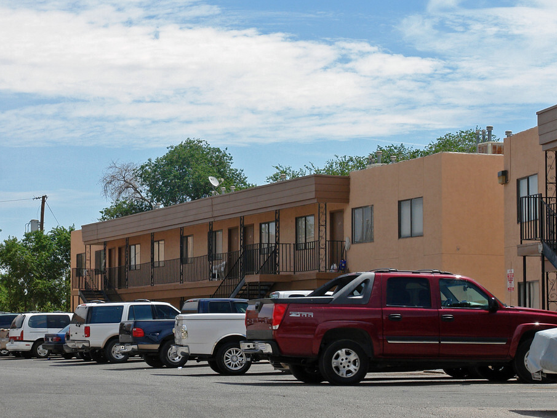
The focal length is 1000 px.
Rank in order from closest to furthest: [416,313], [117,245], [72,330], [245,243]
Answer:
1. [416,313]
2. [72,330]
3. [245,243]
4. [117,245]

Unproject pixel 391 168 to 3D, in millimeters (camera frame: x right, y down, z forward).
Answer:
(3694, -1325, 32584)

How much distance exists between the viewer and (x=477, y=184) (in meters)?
30.7

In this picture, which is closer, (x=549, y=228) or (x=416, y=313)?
(x=416, y=313)

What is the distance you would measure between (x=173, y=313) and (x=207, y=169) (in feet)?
171

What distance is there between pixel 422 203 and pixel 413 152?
44818 millimetres

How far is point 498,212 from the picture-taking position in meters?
31.1

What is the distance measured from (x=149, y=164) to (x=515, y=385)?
64.3 metres

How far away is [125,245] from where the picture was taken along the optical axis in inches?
1998

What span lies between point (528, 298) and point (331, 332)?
42.7 ft

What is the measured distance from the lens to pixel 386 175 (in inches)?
1298

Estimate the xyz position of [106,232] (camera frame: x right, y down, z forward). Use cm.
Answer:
(-862, 117, 5046)

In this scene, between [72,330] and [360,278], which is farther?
[72,330]

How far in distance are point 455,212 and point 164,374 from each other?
41.8ft

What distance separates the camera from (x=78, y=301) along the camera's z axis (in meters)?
55.3

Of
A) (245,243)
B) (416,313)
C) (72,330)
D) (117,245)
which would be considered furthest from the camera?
(117,245)

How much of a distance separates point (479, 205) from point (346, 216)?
5.86m

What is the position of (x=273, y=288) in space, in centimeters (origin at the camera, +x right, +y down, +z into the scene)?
(-18, 288, 3635)

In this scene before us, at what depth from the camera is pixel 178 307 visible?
4673 cm

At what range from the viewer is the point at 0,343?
3538cm

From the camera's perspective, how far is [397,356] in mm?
16683

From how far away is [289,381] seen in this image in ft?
58.6

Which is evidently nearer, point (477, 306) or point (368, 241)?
point (477, 306)
